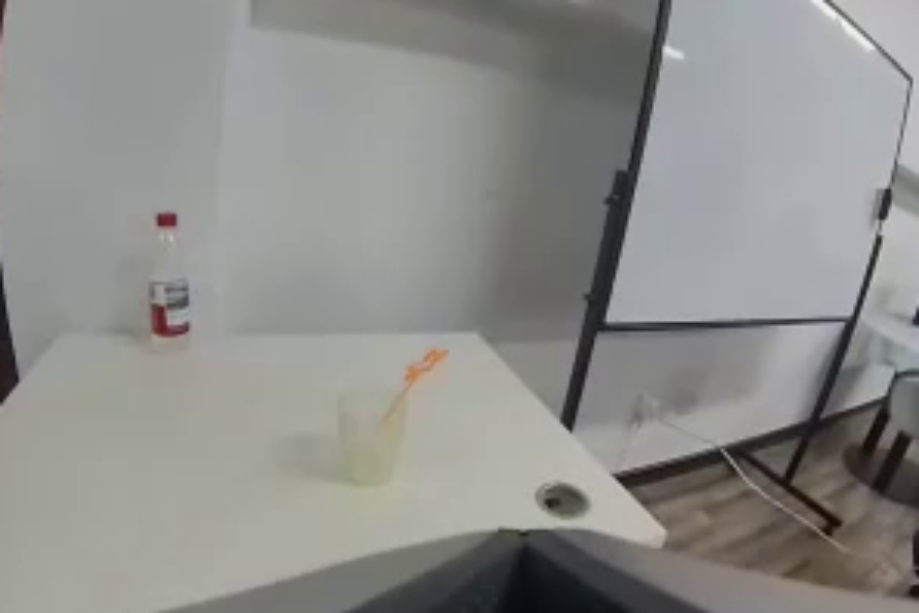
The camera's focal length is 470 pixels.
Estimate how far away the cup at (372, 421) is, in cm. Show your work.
Physical size ≈ 11.0 cm
Opposite edges: (372, 385), (372, 484)
Size in pixels = 484 - 385 = 99 px
Depth = focal length × physical size / size in pixels = 470 × 11.0 / 99 = 52.2 cm
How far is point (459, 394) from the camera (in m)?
0.712
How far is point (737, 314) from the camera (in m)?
1.066
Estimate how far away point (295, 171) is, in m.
0.869
